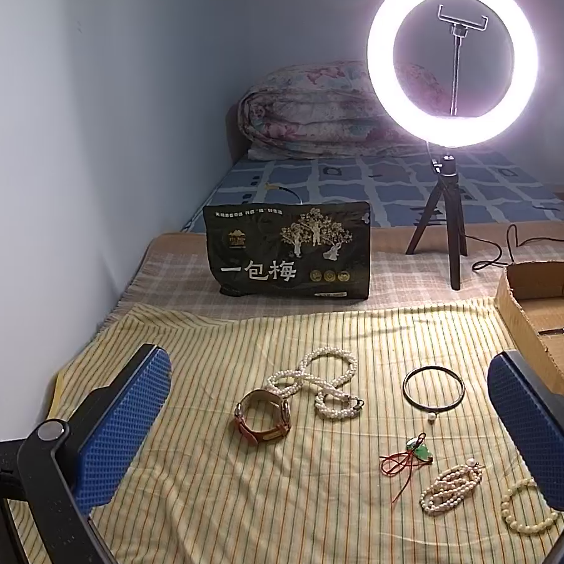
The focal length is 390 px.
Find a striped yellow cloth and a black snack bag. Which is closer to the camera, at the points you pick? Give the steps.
Striped yellow cloth: pixel (229, 536), depth ≈ 25.0 cm
Black snack bag: pixel (298, 251), depth ≈ 54.3 cm
Depths: 25.0 < 54.3
Closer: striped yellow cloth
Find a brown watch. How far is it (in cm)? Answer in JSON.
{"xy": [260, 394], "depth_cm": 38.5}
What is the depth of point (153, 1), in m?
0.63
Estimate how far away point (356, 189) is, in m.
1.02
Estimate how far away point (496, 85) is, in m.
0.49
